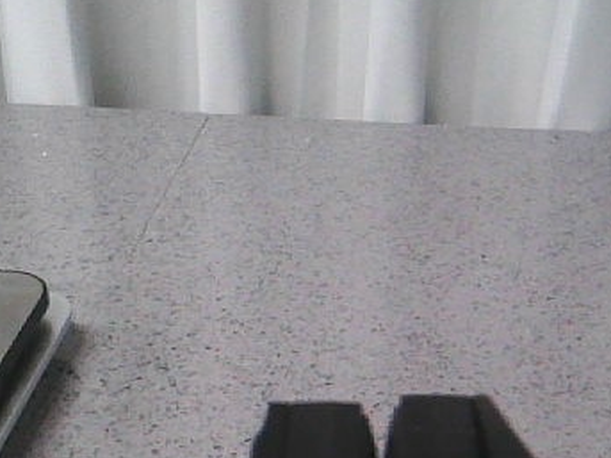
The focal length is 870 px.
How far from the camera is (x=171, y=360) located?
1.346 ft

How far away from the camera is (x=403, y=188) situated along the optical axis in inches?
22.74

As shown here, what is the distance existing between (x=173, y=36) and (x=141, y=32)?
28mm

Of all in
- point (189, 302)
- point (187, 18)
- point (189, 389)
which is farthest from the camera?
point (187, 18)

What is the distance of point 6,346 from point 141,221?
0.181 metres

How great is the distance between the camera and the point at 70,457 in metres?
0.355

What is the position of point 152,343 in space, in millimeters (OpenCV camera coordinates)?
(-73, 54, 423)

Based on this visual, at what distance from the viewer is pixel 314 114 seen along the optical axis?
70.5 centimetres

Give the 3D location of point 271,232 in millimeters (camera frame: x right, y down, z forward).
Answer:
(-20, 2, 521)

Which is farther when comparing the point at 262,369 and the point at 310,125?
the point at 310,125

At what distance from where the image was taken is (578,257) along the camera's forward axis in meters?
0.497

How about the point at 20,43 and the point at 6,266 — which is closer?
the point at 6,266

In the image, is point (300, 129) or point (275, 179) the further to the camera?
point (300, 129)

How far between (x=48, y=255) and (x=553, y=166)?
34.1cm

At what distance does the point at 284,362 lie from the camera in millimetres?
409

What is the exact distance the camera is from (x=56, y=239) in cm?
51.1

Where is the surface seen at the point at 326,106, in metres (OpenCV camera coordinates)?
(0.017, -0.098, 0.701)

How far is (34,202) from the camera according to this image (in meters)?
0.554

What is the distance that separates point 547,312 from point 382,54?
0.948ft

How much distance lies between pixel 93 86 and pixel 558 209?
0.382 m

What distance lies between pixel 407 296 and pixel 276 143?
0.728 feet

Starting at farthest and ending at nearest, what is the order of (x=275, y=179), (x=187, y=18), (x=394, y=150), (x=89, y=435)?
(x=187, y=18) > (x=394, y=150) > (x=275, y=179) > (x=89, y=435)

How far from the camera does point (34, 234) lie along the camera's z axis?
0.517 metres
